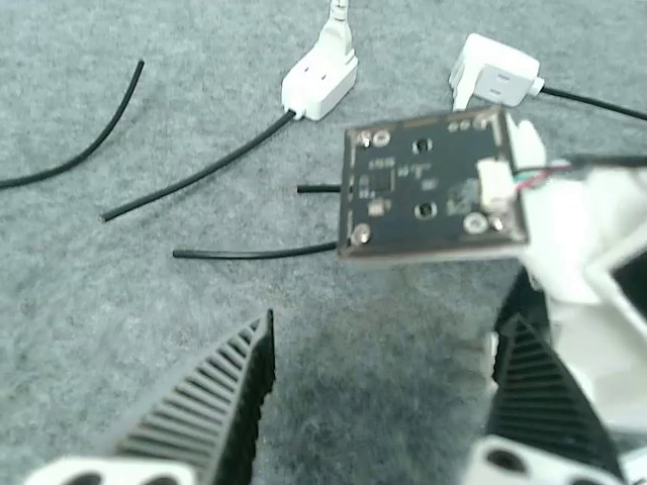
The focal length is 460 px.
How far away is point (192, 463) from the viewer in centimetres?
7.8

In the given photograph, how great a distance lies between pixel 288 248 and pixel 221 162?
0.052m

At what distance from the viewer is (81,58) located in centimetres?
23.3

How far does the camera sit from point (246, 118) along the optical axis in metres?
0.227

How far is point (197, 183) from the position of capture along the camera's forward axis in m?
0.206

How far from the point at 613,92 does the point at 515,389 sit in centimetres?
25.1

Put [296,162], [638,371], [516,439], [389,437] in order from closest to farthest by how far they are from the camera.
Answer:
[516,439] < [638,371] < [389,437] < [296,162]

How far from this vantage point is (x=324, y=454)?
160 millimetres

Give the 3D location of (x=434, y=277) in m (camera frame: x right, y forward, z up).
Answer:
(0.049, 0.198, -0.014)

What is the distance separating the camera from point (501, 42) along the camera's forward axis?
0.279m

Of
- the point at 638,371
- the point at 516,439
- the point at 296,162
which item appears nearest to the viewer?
the point at 516,439

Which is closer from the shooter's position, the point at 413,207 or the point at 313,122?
the point at 413,207

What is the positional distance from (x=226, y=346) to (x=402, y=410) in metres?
0.088

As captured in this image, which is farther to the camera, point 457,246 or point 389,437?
point 389,437

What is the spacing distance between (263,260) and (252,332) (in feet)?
0.247

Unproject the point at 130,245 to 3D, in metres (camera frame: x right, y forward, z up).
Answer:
(-0.078, 0.188, 0.000)

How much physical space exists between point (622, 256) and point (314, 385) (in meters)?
0.108

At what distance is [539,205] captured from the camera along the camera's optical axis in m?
0.121

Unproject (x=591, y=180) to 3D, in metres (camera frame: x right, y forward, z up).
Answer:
(0.072, 0.122, 0.017)

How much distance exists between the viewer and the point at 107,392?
161 mm

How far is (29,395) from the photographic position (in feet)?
0.516

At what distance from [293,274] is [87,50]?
164mm

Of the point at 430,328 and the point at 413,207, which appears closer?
the point at 413,207
